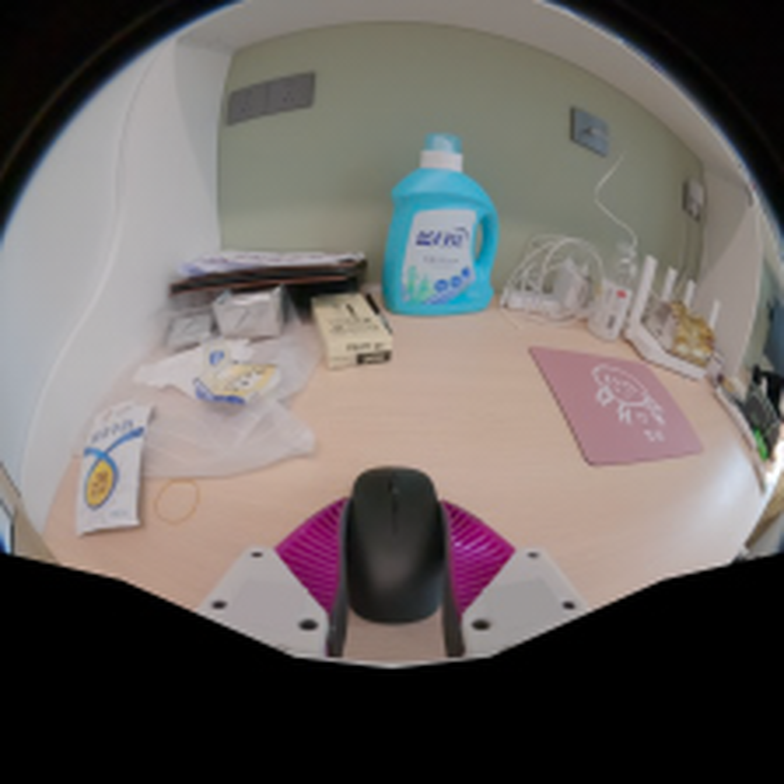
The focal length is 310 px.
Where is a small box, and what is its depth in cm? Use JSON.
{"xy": [348, 330], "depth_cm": 33.5}
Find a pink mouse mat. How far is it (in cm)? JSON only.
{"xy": [621, 397], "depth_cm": 31.6}
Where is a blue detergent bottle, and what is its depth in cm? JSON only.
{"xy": [439, 232], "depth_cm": 36.8}
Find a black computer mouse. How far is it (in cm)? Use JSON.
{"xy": [393, 544], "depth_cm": 11.8}
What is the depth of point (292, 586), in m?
0.08
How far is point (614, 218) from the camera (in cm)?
41.6
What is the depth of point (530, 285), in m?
0.52
